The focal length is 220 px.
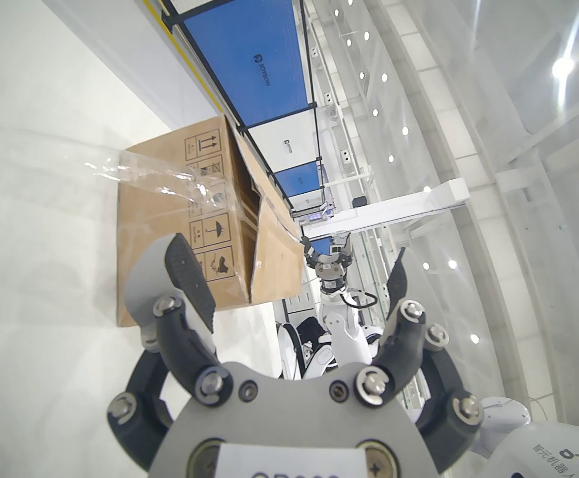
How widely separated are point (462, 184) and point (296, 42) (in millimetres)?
6997

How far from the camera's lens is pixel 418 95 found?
7346mm

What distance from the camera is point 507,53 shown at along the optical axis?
5029mm

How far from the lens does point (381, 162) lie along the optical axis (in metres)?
8.634

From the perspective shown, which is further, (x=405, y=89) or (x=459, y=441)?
(x=405, y=89)

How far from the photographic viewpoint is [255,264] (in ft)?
0.777

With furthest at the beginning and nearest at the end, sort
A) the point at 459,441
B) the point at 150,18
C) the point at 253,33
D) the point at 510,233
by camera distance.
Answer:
the point at 510,233 → the point at 253,33 → the point at 150,18 → the point at 459,441

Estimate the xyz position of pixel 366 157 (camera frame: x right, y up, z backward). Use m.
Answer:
(2.850, 3.280, -8.665)

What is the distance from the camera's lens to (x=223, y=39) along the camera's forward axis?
189.5cm

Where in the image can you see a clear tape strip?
(149, 175)

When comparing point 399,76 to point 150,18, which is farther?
point 399,76

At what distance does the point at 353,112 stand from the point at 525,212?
22.860ft

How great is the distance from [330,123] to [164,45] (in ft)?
25.215

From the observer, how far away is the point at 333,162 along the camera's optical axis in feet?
27.038

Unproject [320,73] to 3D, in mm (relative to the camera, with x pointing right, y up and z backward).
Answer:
(977, 6550, -8323)

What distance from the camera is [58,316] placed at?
182 mm

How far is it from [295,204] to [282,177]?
1628 millimetres

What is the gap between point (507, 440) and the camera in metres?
0.344
